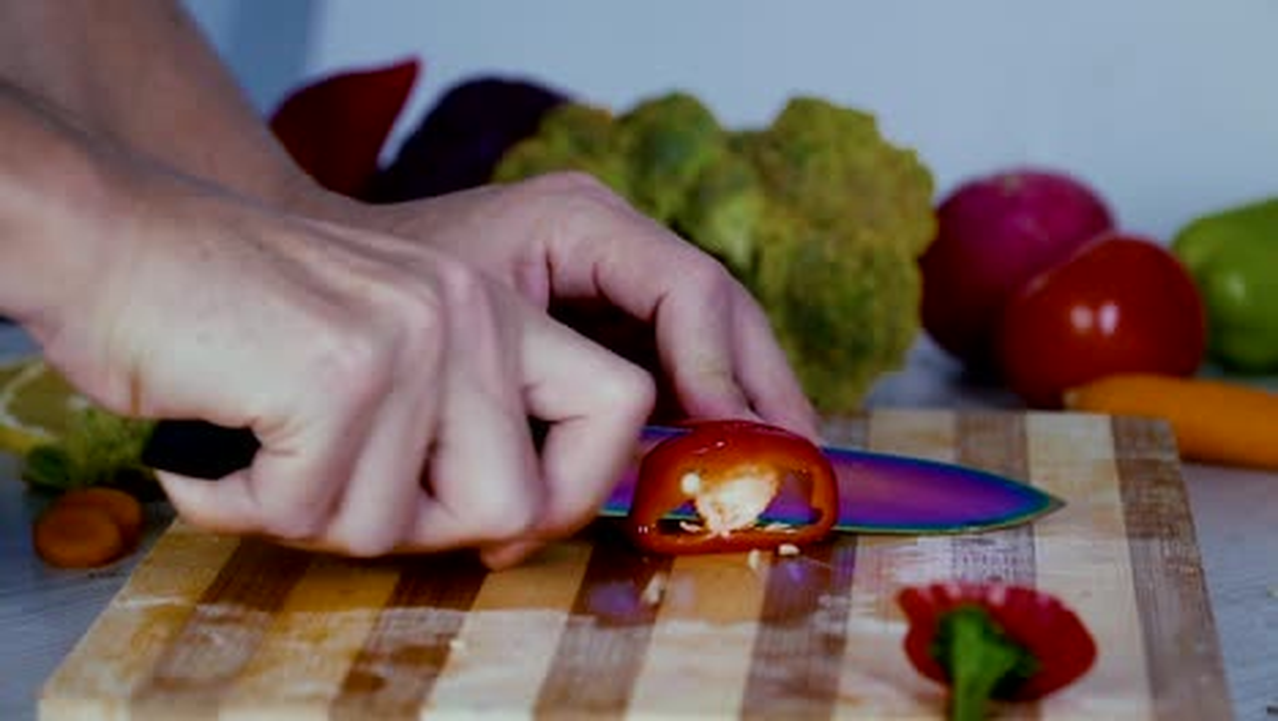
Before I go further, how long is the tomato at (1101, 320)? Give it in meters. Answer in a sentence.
End to end, the tomato at (1101, 320) spans about 0.086 m.
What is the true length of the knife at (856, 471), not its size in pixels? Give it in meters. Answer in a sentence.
The estimate for the length of the knife at (856, 471) is 0.303 m.
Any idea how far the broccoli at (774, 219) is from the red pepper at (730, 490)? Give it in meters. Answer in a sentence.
The actual distance between the broccoli at (774, 219) and the red pepper at (730, 490) is close to 0.278 m.
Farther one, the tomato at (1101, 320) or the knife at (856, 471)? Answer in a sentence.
When the tomato at (1101, 320) and the knife at (856, 471) are compared by camera distance, the farther is the tomato.
